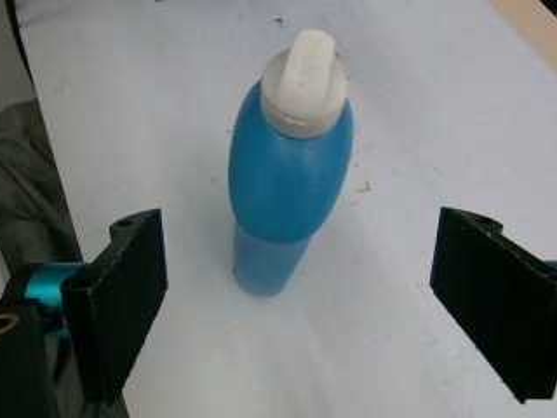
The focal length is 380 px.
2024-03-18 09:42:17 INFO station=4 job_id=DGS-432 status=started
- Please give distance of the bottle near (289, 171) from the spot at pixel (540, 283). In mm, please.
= 93
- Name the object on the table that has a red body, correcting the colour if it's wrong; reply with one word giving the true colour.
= Blue
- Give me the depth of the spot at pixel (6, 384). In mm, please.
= 46
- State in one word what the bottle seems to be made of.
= Plastic
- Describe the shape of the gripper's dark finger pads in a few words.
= Flat, angular blocks
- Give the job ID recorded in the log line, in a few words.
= DGS-432
